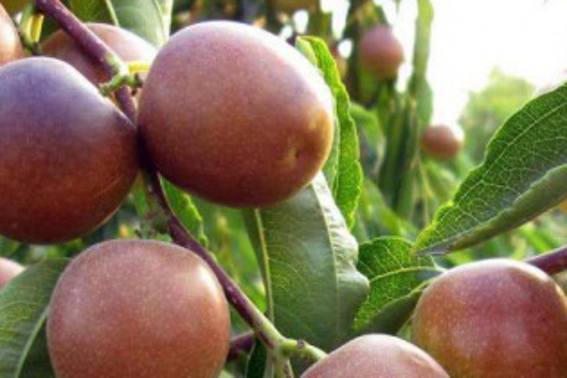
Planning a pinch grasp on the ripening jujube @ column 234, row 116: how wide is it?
Somewhere near 3.0 cm.

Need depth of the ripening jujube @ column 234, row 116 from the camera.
27.2 cm or so.

